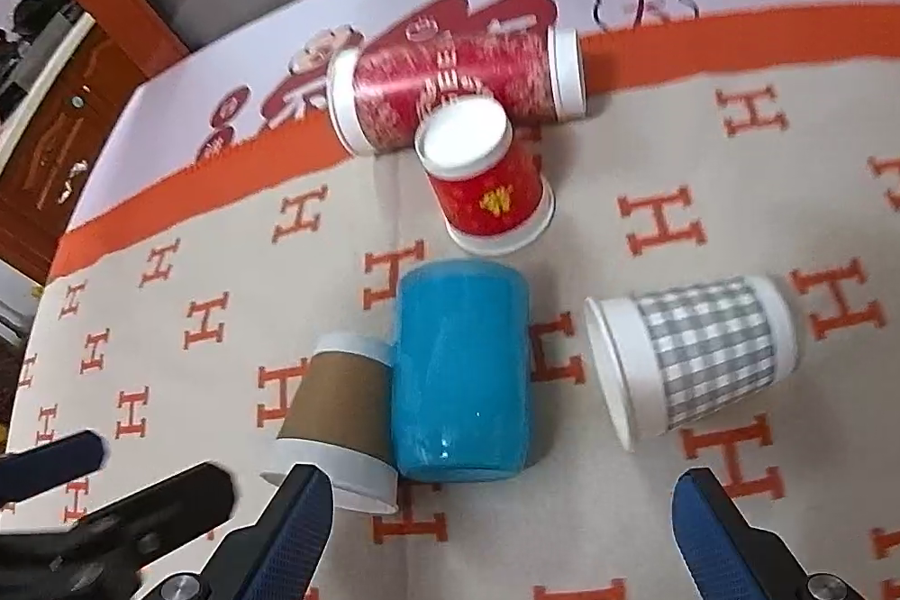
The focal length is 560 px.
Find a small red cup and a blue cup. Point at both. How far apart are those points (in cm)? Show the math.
Small red cup: at (495, 200), depth ≈ 32.8 cm
Blue cup: at (459, 367), depth ≈ 27.3 cm
Offset in the image plane ≈ 9.9 cm
Depth offset = 32.8 − 27.3 = 5.5 cm
Distance = √(offset in the image plane² + depth offset²) = √(9.9² + 5.5²) = 11.3 cm
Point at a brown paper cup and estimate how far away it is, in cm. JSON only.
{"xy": [340, 416], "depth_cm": 28.3}
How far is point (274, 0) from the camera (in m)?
0.70
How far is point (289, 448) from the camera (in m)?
0.27
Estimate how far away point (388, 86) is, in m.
0.36
